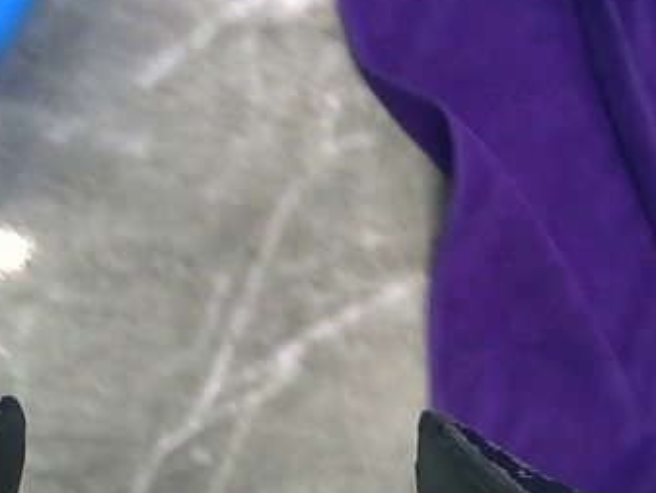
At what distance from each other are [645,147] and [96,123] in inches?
10.79

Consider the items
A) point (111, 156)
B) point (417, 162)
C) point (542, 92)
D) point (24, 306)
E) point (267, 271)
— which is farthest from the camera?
point (542, 92)

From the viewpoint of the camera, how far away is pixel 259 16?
341 mm

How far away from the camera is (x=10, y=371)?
0.28m

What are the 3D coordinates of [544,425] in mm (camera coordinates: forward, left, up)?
(376, -105, -88)

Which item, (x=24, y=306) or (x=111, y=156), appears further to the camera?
(x=111, y=156)

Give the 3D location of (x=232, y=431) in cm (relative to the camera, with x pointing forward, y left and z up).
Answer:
(31.5, 4.0, -7.8)

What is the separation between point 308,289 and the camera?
0.34 m

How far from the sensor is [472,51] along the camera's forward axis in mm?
382

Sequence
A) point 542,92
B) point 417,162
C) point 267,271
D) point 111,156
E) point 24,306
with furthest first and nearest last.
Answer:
1. point 542,92
2. point 417,162
3. point 267,271
4. point 111,156
5. point 24,306

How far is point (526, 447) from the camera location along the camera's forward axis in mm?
371

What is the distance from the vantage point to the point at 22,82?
0.972 feet

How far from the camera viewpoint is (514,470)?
0.362 ft

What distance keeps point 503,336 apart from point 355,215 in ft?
0.31

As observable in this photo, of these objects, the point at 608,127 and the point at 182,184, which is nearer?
the point at 182,184

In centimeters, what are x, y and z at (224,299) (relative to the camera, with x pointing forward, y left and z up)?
(32.0, 4.4, -2.2)

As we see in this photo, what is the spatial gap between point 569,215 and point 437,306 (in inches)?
3.48

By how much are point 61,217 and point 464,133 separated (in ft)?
0.61

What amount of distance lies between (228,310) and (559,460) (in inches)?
7.24

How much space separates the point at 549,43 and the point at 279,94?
14.8 centimetres

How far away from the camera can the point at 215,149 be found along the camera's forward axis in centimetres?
32.6

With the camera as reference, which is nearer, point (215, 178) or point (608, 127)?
point (215, 178)

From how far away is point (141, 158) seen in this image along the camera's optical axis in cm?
31.2
